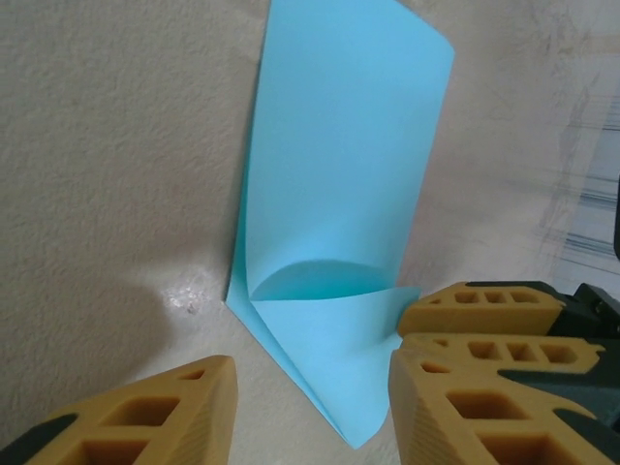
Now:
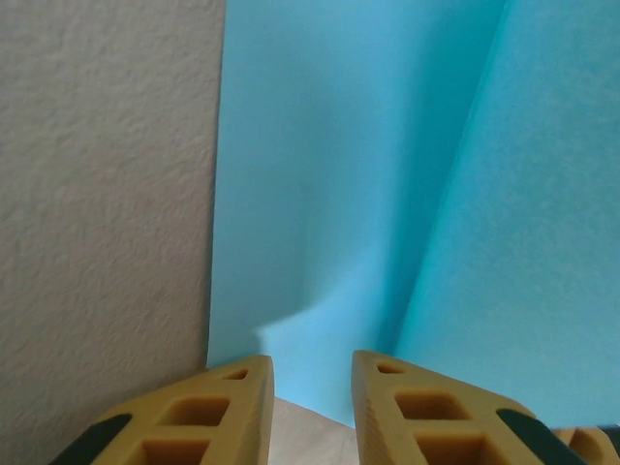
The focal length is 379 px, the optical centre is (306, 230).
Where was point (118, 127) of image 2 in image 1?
[152, 135]
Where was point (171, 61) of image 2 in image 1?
[182, 88]
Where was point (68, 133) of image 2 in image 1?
[122, 141]
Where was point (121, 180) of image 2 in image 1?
[156, 172]
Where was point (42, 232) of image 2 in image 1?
[109, 210]
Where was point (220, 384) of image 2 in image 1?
on the gripper
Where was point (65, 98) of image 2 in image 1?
[119, 119]
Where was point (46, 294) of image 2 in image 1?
[113, 254]
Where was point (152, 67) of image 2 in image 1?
[170, 93]
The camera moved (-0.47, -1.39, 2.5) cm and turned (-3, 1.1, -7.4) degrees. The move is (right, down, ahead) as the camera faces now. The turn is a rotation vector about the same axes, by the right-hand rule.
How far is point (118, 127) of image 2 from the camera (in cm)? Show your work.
Same point in image 1: (152, 135)
Lens distortion: small
Without the rotation = (152, 135) rotated by (3, -1.1, 7.4) degrees = (156, 93)
Parallax in x = 156 - 118 = 38 px
Pixels from centre = 156 - 306 = -150 px
Depth = (focal length * move right - pixels from centre * move ahead) / parallax = (379 * (-0.47) - (-150) * 2.5) / 38 = (-178.13 - (-375)) / 38 = 196.87 / 38 = 5.2 cm
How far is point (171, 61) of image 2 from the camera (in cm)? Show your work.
Same point in image 1: (182, 88)
Lens distortion: small
Without the rotation = (182, 88) rotated by (3, -1.1, 7.4) degrees = (192, 48)
Parallax in x = 192 - 171 = 21 px
Pixels from centre = 192 - 306 = -114 px
Depth = (focal length * move right - pixels from centre * move ahead) / parallax = (379 * (-0.47) - (-114) * 2.5) / 21 = (-178.13 - (-285)) / 21 = 106.87 / 21 = 5.1 cm
